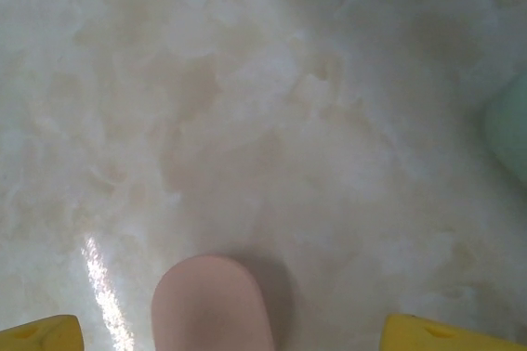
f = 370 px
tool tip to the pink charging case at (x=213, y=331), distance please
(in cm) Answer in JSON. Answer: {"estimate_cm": 3.5}
